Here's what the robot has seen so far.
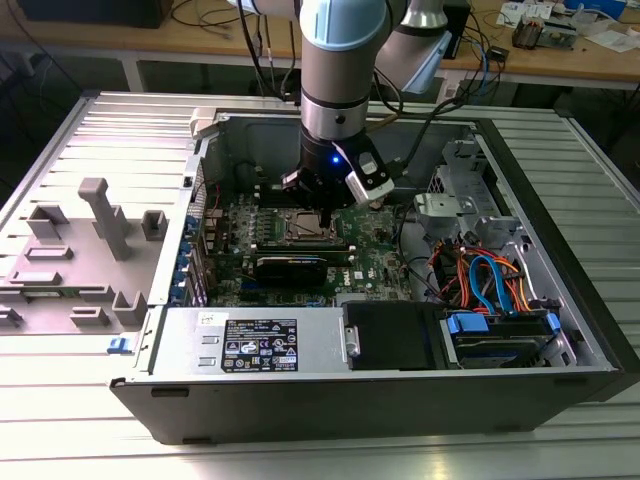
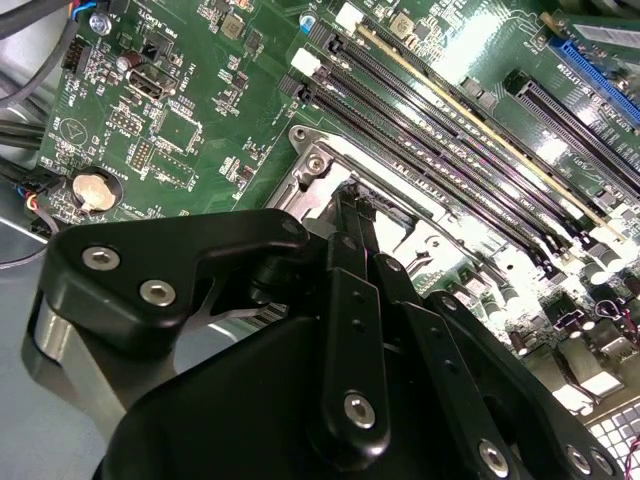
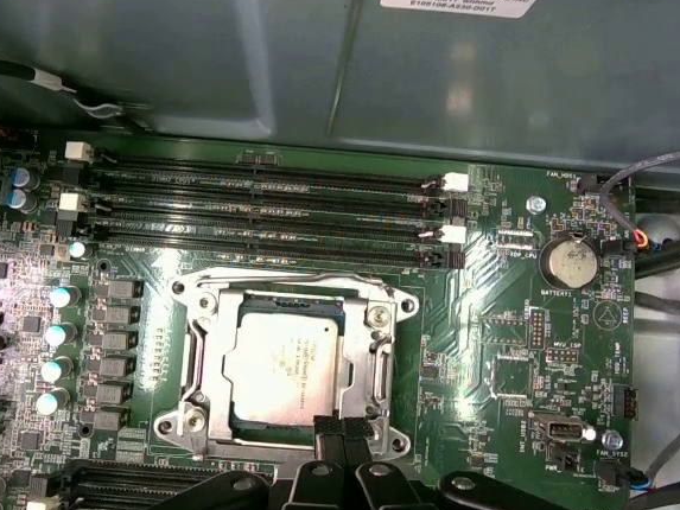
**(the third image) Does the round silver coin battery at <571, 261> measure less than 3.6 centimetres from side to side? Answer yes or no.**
yes

